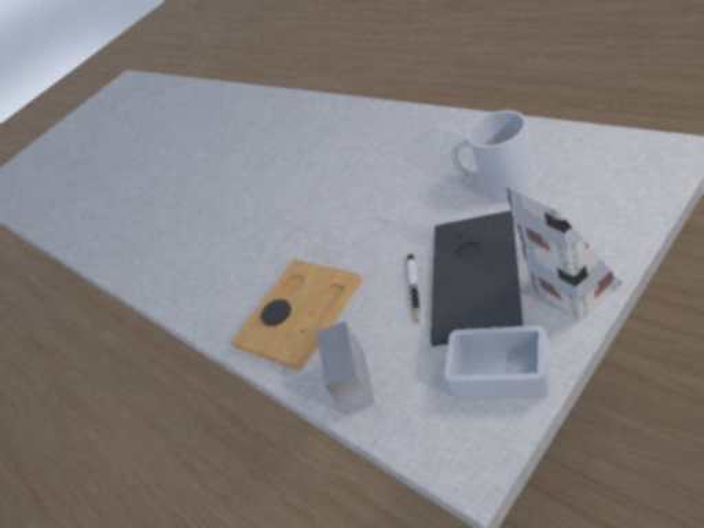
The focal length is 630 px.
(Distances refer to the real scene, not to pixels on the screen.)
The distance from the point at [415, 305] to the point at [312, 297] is 16 centimetres.
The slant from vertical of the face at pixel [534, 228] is 0°.
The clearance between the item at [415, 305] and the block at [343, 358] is 8 centimetres.
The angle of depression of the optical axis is 40°.
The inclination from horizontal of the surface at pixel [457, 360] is 83°.
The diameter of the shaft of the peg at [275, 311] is 5 centimetres.
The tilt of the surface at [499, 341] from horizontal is 90°.
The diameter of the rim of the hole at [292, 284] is 4 centimetres.
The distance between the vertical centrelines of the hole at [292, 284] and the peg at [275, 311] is 6 centimetres.
